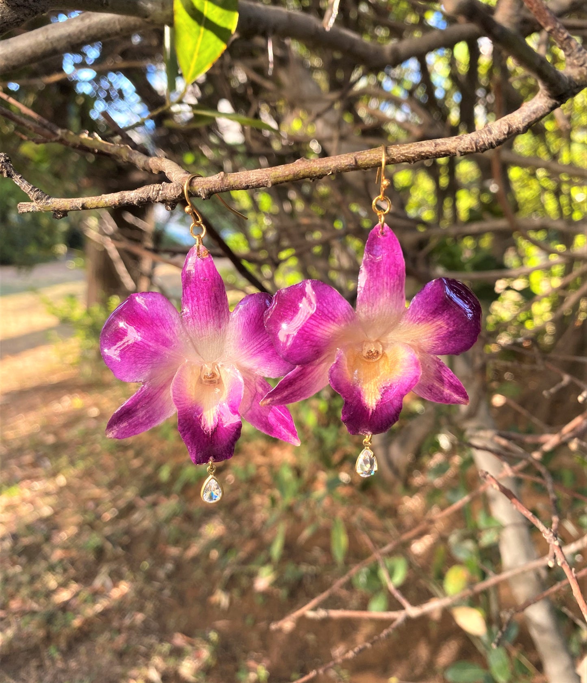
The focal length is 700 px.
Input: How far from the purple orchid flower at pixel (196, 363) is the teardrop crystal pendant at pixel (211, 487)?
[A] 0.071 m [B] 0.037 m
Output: B
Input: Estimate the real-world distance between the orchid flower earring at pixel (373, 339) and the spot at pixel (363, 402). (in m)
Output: 0.018 m.
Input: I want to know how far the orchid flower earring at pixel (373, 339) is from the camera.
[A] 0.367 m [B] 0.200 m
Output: B
